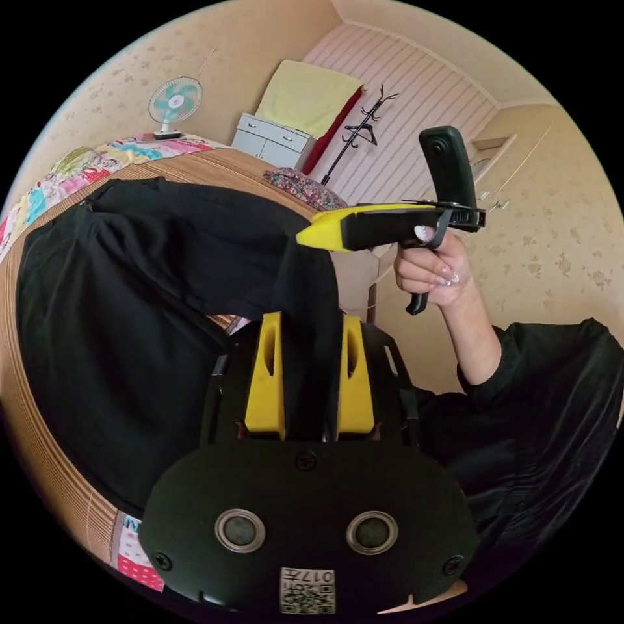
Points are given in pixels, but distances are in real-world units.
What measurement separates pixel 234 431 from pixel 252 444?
0.013 metres

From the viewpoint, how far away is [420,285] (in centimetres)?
17.2

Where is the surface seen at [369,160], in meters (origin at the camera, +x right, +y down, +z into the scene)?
(0.667, -1.932, 1.706)

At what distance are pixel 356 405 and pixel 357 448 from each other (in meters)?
0.021

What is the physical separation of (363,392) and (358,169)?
2.638 m

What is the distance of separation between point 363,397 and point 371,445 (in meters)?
0.023

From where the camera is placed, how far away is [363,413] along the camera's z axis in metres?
0.066

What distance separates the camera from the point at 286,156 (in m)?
1.475

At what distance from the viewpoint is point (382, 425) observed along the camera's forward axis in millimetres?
61

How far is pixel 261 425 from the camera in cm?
6.1

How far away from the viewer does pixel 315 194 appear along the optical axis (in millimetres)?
771

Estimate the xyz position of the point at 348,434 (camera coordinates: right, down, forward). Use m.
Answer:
(0.012, 0.043, 0.061)

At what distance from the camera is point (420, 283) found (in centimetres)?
17.2

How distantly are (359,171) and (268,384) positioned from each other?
8.672 feet

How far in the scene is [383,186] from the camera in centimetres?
193.3

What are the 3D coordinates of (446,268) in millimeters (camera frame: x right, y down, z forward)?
(130, -50, 151)

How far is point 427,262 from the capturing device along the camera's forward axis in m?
0.151

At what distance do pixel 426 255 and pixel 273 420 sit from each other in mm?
177
